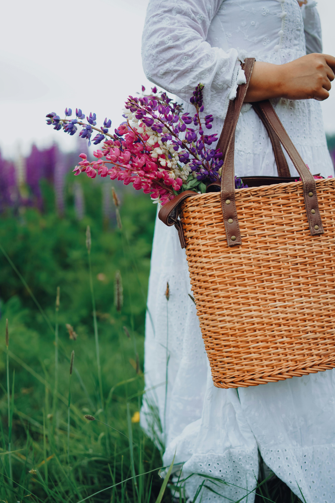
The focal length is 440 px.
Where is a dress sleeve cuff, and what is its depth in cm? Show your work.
Location: (237, 80)
Edge pixels: (232, 99), (240, 63)
Span in pixels = sqrt((240 - 232)**2 + (99 - 63)**2) = 37 px
Physical span ~ 6.2 cm
Distance from the camera = focal length * physical span / span in pixels = 440 * 6.2 / 37 = 73.7 cm
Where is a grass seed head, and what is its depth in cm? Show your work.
Location: (118, 291)
Edge pixels: (117, 270), (119, 312)
Span in pixels = sqrt((119 - 117)**2 + (312 - 270)**2) = 42 px
Physical span ~ 8.0 cm
Distance from the camera = focal length * physical span / span in pixels = 440 * 8.0 / 42 = 83.8 cm
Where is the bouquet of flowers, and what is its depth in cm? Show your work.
Location: (152, 145)
Edge pixels: (47, 122), (239, 178)
Span in pixels = sqrt((239 - 47)**2 + (178 - 122)**2) = 200 px
Physical span ~ 31.5 cm
Distance from the camera = focal length * physical span / span in pixels = 440 * 31.5 / 200 = 69.3 cm
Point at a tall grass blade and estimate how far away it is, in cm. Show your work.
Location: (95, 313)
Edge pixels: (87, 225), (102, 408)
Span in pixels = sqrt((102 - 87)**2 + (408 - 225)**2) = 184 px
Physical span ~ 37.0 cm
Distance from the camera = focal length * physical span / span in pixels = 440 * 37.0 / 184 = 88.5 cm
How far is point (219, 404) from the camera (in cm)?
79.9
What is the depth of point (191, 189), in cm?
70.6
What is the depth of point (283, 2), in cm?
78.2
